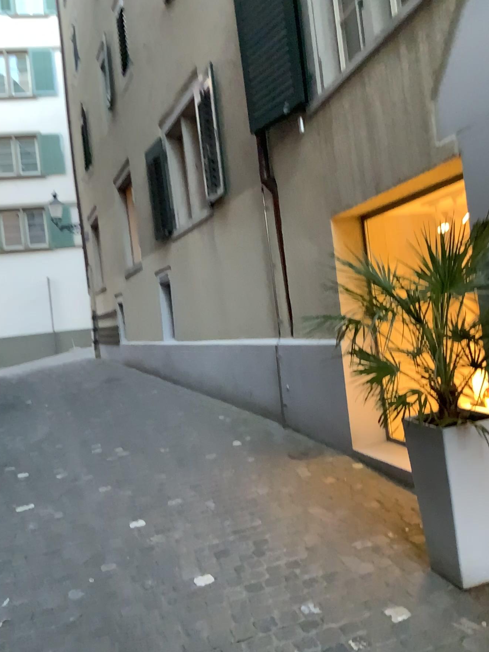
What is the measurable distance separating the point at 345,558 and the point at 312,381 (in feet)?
6.86

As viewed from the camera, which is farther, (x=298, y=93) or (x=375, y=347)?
(x=298, y=93)

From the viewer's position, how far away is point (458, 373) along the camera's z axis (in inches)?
91.1

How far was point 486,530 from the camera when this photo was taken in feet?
8.32

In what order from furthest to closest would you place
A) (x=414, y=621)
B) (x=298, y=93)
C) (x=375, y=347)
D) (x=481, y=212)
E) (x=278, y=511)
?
(x=298, y=93) → (x=278, y=511) → (x=481, y=212) → (x=375, y=347) → (x=414, y=621)

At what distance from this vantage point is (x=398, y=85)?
3.34 m

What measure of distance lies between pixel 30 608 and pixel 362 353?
192cm

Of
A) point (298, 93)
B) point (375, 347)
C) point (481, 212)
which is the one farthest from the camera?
point (298, 93)

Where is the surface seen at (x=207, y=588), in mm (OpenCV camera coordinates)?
(-170, 1203, 2730)

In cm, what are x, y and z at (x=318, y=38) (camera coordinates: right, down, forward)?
(56, -221, 446)

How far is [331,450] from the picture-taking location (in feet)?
15.4

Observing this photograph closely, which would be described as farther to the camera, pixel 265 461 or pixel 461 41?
pixel 265 461

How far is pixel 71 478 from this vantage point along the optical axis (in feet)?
15.2

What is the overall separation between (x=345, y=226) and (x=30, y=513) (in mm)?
2997

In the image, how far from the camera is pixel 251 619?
2454 mm

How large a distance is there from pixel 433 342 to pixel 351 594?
3.75ft

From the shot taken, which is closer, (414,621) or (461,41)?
(414,621)

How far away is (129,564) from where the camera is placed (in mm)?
3083

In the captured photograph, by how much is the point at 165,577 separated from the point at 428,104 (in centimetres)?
277

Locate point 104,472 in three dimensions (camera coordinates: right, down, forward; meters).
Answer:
(-1.10, 1.15, 4.67)

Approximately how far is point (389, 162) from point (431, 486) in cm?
196

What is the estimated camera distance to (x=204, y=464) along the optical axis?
463cm

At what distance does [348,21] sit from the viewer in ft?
13.9
